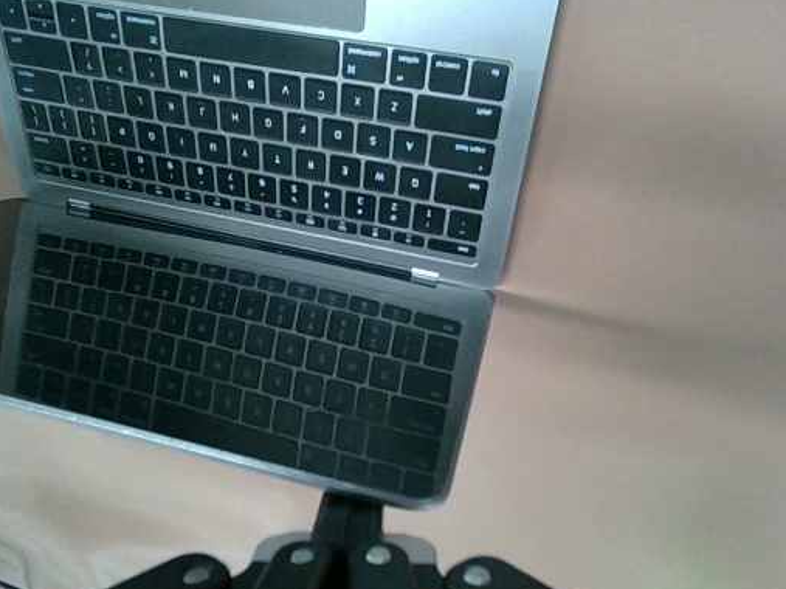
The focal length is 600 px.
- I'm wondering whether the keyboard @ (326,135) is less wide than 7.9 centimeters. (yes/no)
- no
